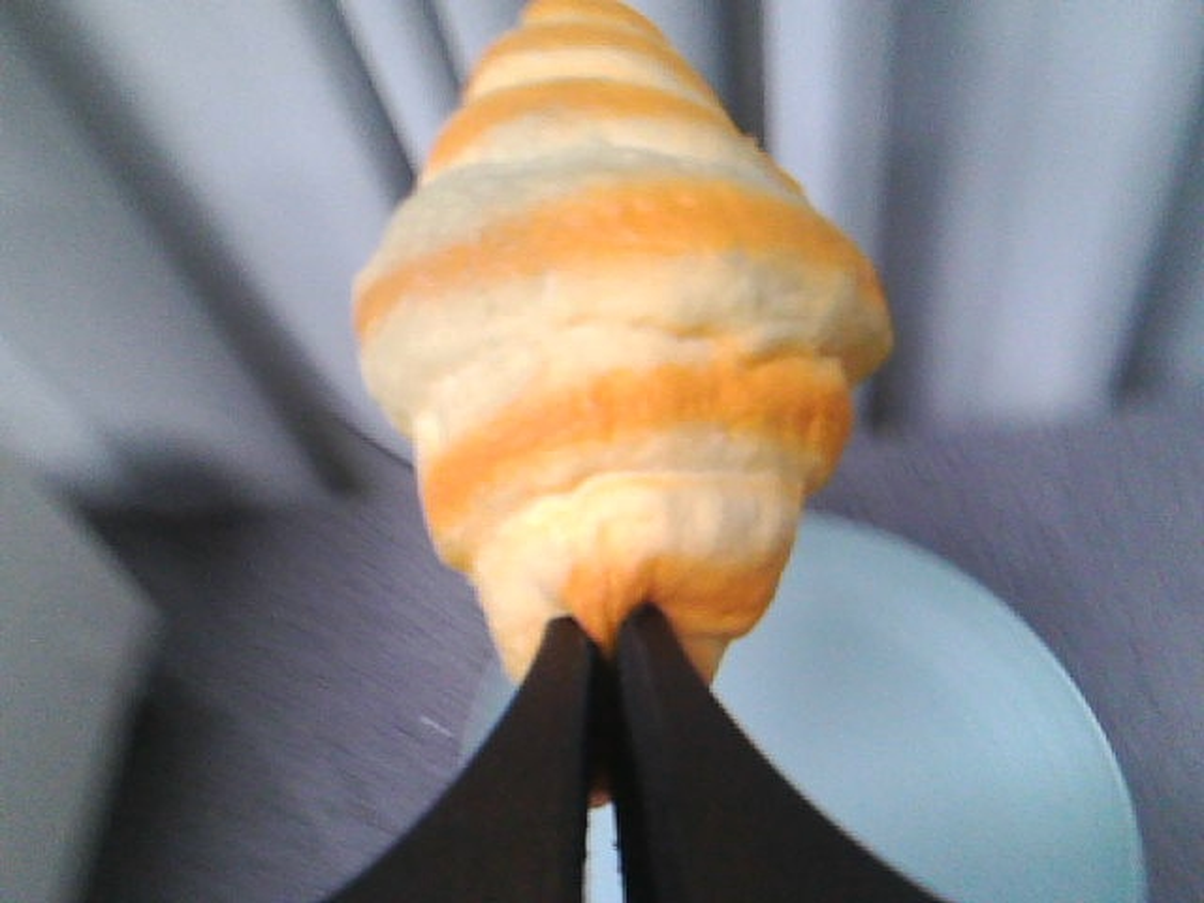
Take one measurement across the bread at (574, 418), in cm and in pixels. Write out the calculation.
Physical size: about 7.6 cm
Edge pixels: (478, 589), (737, 133)
Apparent size = sqrt((737 - 478)^2 + (589 - 133)^2) = 524 px
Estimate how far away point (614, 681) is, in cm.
9.8
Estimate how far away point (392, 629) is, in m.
0.384
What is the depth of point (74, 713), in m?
0.294
